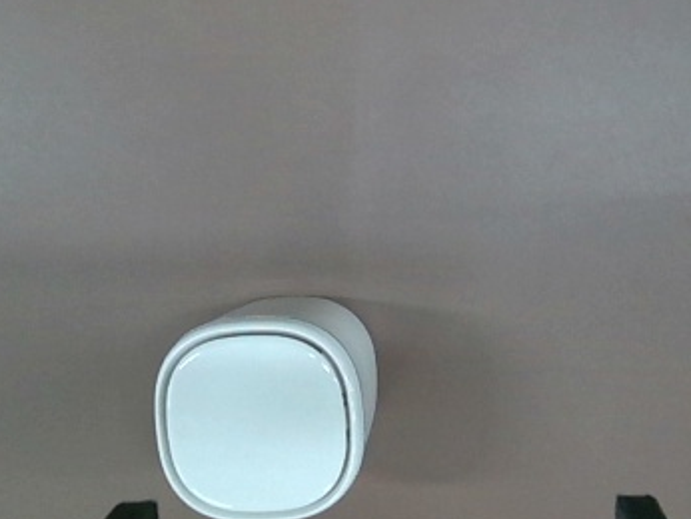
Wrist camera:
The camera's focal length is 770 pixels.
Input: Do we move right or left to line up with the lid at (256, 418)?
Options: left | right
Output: left
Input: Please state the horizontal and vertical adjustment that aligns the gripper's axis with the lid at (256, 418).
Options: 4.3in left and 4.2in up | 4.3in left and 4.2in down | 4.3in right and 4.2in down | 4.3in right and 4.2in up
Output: 4.3in left and 4.2in down
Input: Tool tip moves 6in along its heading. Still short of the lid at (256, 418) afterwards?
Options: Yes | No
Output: Yes
